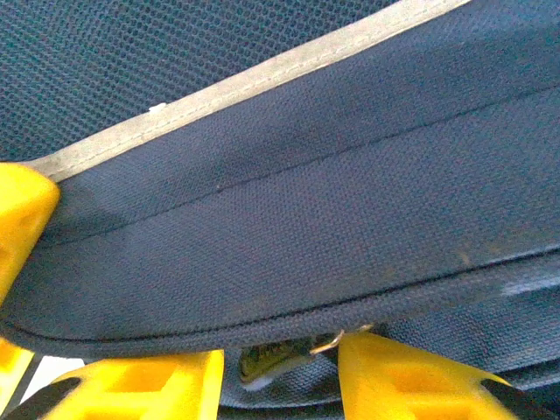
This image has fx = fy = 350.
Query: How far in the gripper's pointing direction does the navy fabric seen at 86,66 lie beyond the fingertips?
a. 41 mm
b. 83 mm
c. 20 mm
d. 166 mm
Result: a
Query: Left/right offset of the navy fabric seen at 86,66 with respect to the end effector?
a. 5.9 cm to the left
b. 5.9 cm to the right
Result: a
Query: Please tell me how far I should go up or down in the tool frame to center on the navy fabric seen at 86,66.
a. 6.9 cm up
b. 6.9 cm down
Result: a
